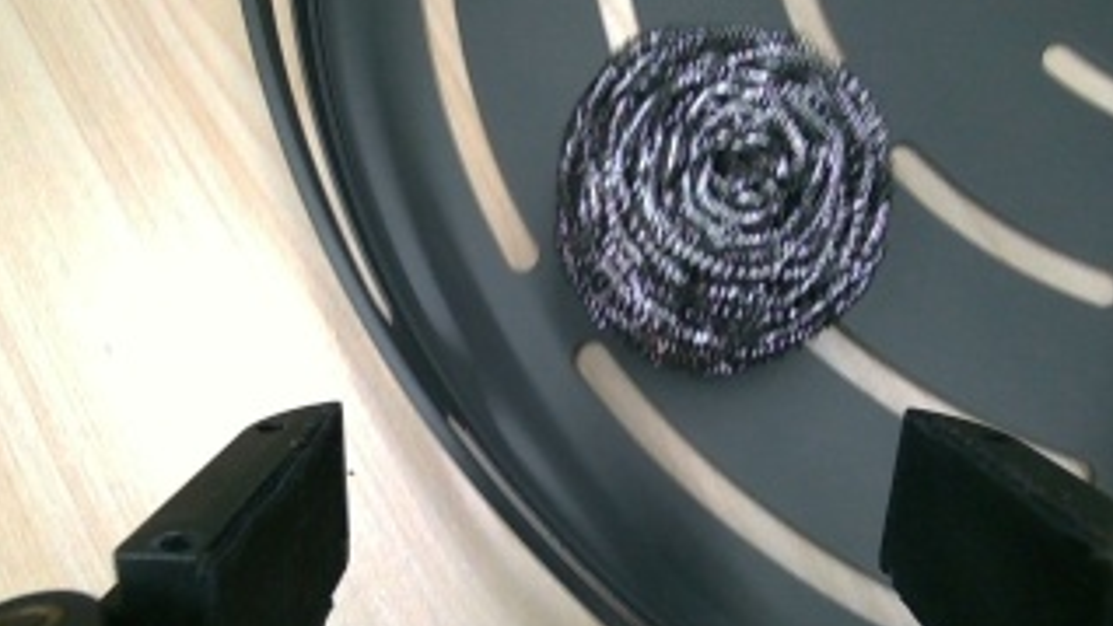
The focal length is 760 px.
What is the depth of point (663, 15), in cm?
17.2
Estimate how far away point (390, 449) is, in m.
0.169
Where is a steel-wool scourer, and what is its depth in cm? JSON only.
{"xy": [726, 194], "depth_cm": 12.9}
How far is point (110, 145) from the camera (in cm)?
17.9
